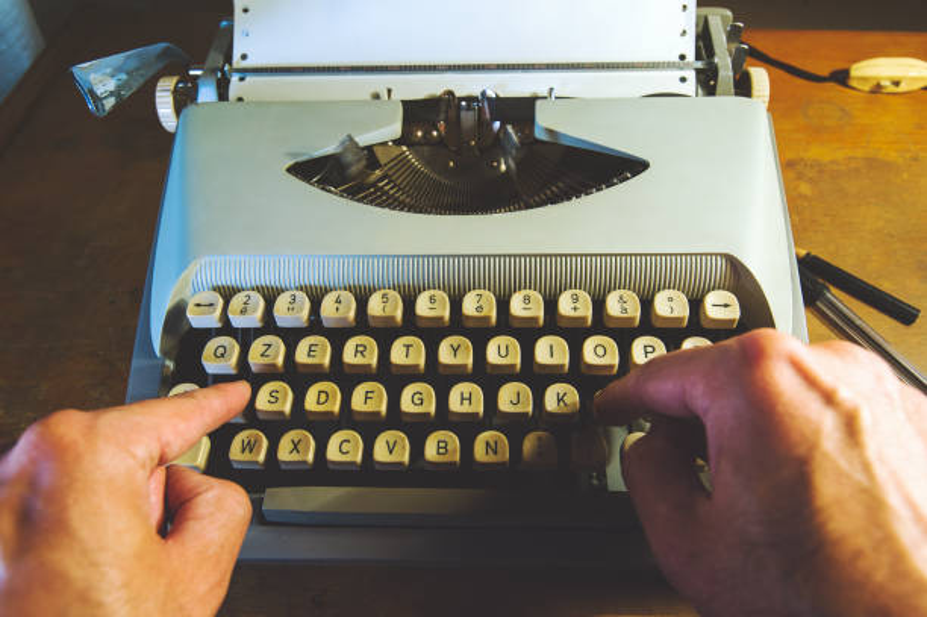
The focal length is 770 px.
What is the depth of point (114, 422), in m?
0.239
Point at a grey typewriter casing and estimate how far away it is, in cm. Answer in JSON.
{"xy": [496, 252], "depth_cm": 31.8}
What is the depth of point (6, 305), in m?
0.383
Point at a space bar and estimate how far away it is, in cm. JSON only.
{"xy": [444, 508], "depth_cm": 30.4}
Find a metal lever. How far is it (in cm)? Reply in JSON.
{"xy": [121, 75], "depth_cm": 35.4}
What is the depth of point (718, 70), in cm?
35.6
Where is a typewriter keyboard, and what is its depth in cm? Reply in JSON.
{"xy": [424, 390], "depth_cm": 30.8}
